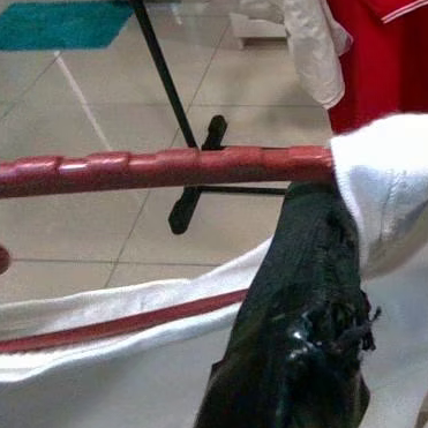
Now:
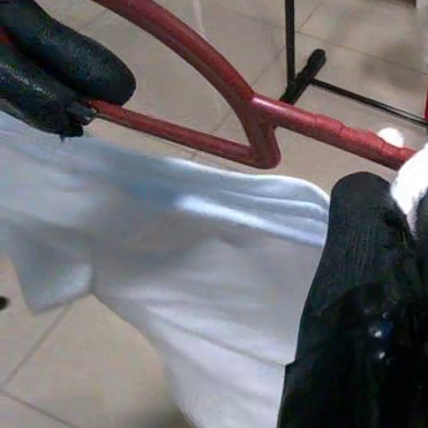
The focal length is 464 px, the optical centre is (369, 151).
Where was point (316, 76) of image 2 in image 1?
[222, 142]
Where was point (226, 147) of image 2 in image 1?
moved
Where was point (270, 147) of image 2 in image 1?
moved
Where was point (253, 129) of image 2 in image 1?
moved
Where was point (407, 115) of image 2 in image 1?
hidden
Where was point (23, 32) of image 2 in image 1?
moved
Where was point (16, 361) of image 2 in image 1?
out of view
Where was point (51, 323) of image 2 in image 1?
out of view
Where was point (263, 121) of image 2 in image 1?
moved
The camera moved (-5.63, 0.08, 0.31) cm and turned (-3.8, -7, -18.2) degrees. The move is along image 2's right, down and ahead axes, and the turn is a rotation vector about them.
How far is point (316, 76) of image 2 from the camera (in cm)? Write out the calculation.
Same point in image 1: (222, 142)
Lens distortion: small
With the camera's turn undone = (222, 142) rotated by (3.8, 7, 18.2) degrees = (295, 77)
Shift in x = 295 - 316 = -21 px
Pixels from centre = 295 - 369 = -74 px
Depth = (focal length × move right - pixels from centre × move ahead) / shift = (464 × (-5.63) - (-74) × 0.31) / (-21) = (-2612.32 - (-22.94)) / (-21) = -2589.38 / (-21) = 123.3 cm
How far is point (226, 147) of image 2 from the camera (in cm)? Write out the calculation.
Same point in image 1: it moved, so can't triangulate
Depth ≈ 16.0 cm
